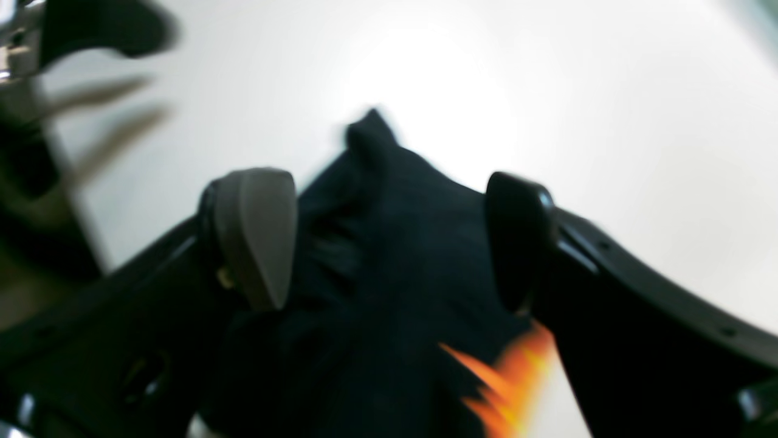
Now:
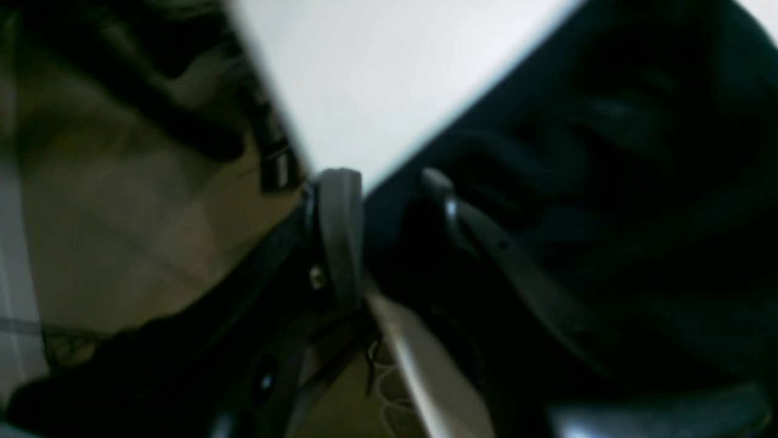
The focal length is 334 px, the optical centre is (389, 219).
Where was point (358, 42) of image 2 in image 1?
[158, 198]
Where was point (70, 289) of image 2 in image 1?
out of view
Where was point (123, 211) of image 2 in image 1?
out of view
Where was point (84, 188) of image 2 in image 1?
out of view
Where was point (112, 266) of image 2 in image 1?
out of view
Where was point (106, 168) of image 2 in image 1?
out of view
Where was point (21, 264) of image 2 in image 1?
out of view
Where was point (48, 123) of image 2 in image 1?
out of view
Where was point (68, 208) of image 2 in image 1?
out of view
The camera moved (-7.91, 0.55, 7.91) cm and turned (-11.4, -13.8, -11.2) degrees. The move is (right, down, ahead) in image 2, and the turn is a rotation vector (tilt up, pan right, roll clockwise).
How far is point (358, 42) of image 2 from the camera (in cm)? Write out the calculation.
In image 1: (158, 198)
Lens distortion: small
Corrected for the turn = (158, 198) rotated by (11.4, 13.8, 11.2) degrees = (268, 102)
Parallax in x = 268 − 358 = -90 px
Pixels from centre = 268 − 389 = -121 px
Depth = (focal length × move right − pixels from centre × move ahead) / parallax = (334 × (-7.91) − (-121) × 7.91) / (-90) = (-2641.94 − (-957.11)) / (-90) = -1684.83 / (-90) = 18.7 cm
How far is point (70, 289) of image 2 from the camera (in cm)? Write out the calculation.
In image 1: out of view, so can't triangulate
Depth ≈ 103.7 cm
